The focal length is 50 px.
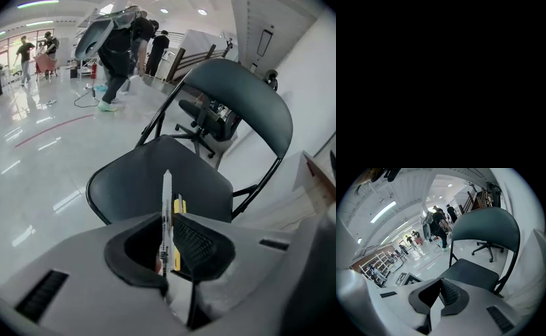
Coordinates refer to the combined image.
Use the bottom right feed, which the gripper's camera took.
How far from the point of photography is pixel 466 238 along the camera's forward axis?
30.2cm

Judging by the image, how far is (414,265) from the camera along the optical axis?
6.017 ft

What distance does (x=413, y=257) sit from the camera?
8.314ft

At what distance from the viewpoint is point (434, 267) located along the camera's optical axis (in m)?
1.256

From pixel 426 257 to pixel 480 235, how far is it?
1.895 metres

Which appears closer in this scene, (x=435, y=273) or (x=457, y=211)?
(x=435, y=273)

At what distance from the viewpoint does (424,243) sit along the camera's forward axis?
3.940 meters

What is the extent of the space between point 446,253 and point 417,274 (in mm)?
1062

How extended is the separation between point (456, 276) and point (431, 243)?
297.6 cm

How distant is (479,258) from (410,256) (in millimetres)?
3524

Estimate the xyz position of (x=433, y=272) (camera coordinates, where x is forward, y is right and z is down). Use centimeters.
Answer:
(113.4, -19.8, 46.9)

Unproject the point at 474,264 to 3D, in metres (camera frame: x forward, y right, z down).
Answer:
(0.384, 0.291, 0.097)

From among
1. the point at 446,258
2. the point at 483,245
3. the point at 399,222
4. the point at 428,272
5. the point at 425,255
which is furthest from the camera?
the point at 399,222

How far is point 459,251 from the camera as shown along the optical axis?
1.289 meters

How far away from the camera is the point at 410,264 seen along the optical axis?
2.064 meters

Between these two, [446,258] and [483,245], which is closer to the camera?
[483,245]

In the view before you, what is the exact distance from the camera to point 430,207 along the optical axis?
2.690 metres
